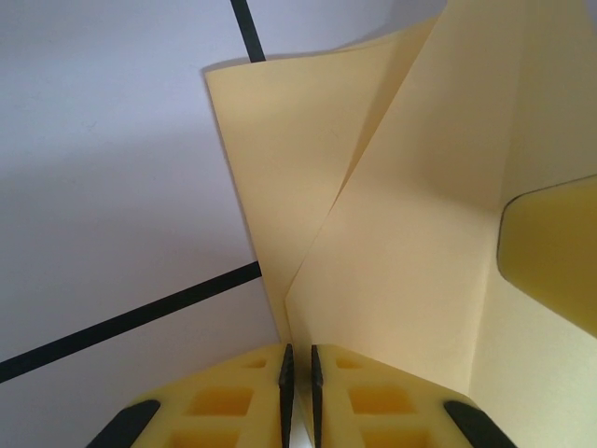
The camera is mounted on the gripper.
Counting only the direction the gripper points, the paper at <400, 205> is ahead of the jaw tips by 2.5cm.
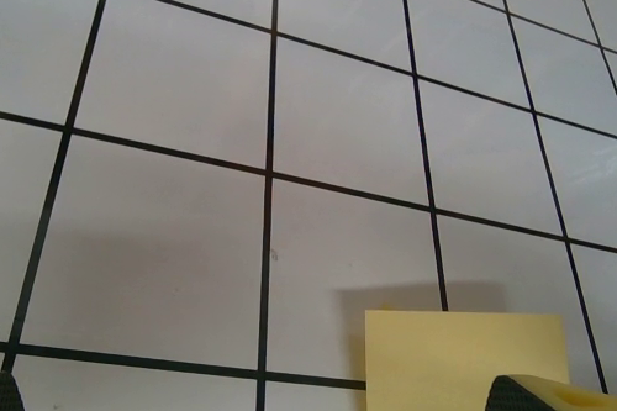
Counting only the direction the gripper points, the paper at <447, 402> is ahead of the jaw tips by 8.6cm.
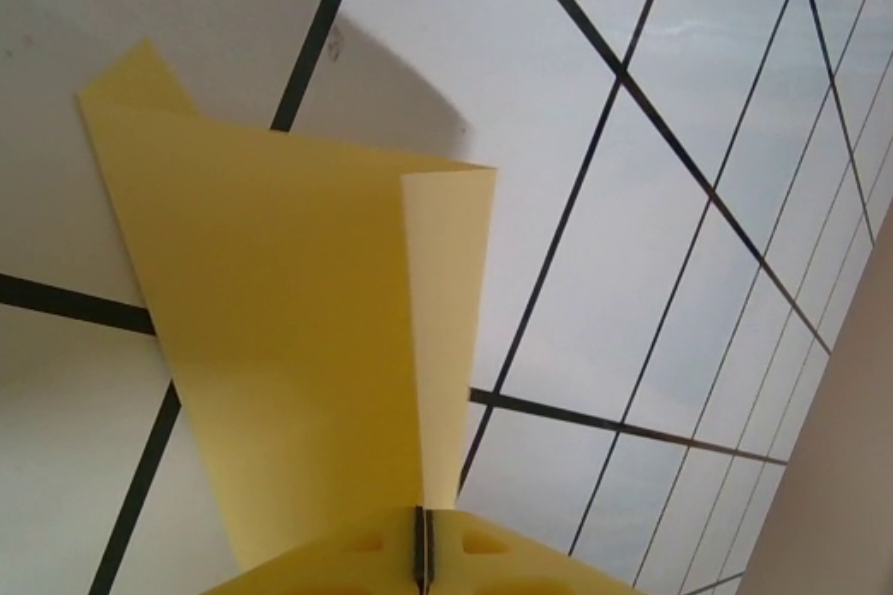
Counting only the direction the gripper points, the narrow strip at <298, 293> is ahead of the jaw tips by 3.1cm.
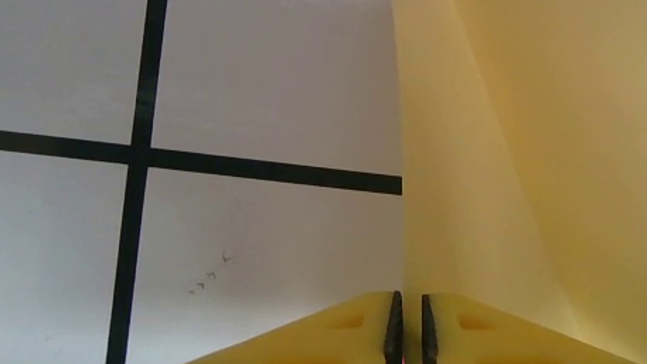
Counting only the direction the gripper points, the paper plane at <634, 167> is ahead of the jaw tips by 3.6cm.
